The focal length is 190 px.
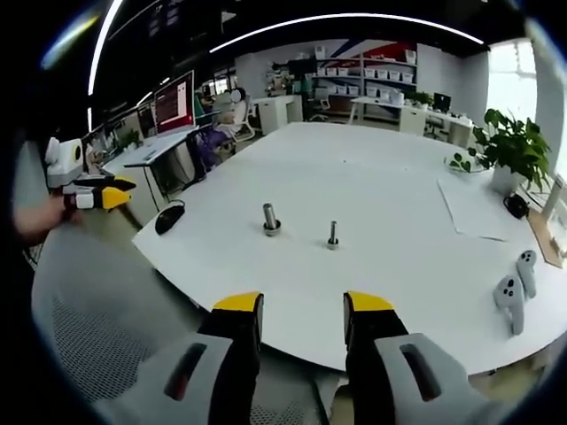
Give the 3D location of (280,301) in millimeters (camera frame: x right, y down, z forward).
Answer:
(-25, 140, 267)

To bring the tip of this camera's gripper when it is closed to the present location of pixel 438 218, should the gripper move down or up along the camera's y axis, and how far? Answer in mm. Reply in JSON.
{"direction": "up", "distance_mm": 39}

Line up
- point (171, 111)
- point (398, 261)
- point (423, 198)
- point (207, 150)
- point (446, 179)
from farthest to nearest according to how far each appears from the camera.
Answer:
point (207, 150)
point (171, 111)
point (446, 179)
point (423, 198)
point (398, 261)

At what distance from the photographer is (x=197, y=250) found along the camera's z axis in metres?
0.364

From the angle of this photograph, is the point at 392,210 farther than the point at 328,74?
No

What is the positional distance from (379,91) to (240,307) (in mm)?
5689

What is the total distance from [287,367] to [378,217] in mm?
347

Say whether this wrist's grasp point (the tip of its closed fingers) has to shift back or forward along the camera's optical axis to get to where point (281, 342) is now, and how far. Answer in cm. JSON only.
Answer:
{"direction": "forward", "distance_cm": 8.6}

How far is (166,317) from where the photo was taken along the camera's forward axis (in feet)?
0.798

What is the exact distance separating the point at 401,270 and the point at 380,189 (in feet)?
0.861

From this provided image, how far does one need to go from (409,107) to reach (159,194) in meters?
3.710

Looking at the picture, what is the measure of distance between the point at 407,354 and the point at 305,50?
6295 mm

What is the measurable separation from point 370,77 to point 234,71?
4.156m

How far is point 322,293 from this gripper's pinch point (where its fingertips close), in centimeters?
16.4

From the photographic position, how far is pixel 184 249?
0.369m

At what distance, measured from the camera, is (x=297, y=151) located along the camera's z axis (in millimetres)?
737

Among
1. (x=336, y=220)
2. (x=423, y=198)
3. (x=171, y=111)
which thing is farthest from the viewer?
(x=171, y=111)

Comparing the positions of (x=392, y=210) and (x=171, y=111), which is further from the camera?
(x=171, y=111)

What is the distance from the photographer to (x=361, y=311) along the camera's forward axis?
0.080m

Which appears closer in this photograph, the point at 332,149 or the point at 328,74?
the point at 332,149

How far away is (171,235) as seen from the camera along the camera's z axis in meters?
0.407

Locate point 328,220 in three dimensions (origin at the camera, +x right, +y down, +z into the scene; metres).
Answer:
(0.069, 0.018, 0.403)

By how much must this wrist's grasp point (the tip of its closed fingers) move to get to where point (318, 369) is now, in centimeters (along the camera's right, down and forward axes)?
(1.8, 15.5, 5.4)

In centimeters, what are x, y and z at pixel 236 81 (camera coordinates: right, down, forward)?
(-187.5, -411.2, 466.8)

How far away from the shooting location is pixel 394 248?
0.320m

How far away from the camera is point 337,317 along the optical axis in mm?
236

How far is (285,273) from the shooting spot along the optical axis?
1.009ft
